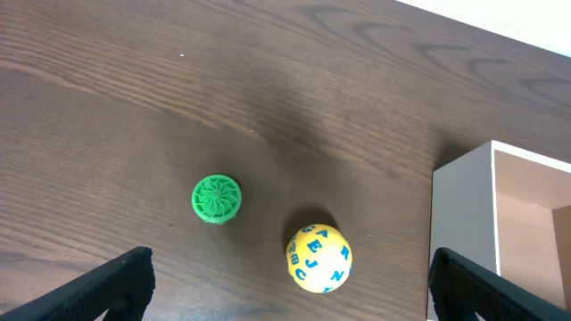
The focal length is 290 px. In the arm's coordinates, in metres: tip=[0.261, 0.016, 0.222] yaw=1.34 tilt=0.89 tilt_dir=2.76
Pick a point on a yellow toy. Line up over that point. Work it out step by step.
Yellow toy: pixel (319, 254)
Going straight down, the gripper lands at: (245, 280)
Gap right in the image ≈ 0.063 m
Gap up in the image ≈ 0.022 m
Image right, in the arm's axes = (cos(yaw), sin(yaw)) = (cos(1.34), sin(1.34)) = (0.229, 0.973)
Image up, in the arm's axes = (-sin(yaw), cos(yaw)) = (-0.973, 0.229)
Move = gap right * image right + gap up * image up = 0.063 * (0.229, 0.973) + 0.022 * (-0.973, 0.229) = (-0.007, 0.066) m
Goal = tip + move = (0.261, 0.016) + (-0.007, 0.066) = (0.254, 0.082) m
Distance to move = sqrt((-0.007)^2 + 0.066^2) = 0.066 m
Already lined up (within 0.02 m)? 0.066 >= 0.02, so no
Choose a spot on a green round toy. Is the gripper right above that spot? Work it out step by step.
Green round toy: pixel (217, 194)
Going straight down, the gripper lands at: (245, 280)
Gap right in the image ≈ -0.037 m
Gap up in the image ≈ 0.084 m
Image right, in the arm's axes = (cos(yaw), sin(yaw)) = (cos(1.34), sin(1.34)) = (0.229, 0.973)
Image up, in the arm's axes = (-sin(yaw), cos(yaw)) = (-0.973, 0.229)
Move = gap right * image right + gap up * image up = -0.037 * (0.229, 0.973) + 0.084 * (-0.973, 0.229) = (-0.090, -0.017) m
Goal = tip + move = (0.261, 0.016) + (-0.090, -0.017) = (0.171, -0.001) m
Distance to move = sqrt((-0.090)^2 + (-0.017)^2) = 0.092 m
Lined up (within 0.02 m)? 0.092 >= 0.02, so no
